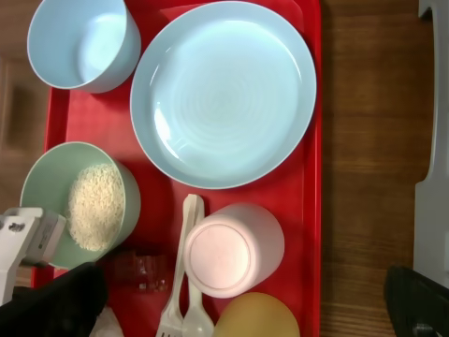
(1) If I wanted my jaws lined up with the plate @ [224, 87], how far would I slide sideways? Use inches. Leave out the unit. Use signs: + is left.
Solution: 0.9
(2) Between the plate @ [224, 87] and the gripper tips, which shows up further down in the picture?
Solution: the gripper tips
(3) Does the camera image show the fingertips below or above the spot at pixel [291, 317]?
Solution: above
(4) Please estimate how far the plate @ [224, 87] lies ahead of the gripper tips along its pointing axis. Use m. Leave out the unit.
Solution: 0.244
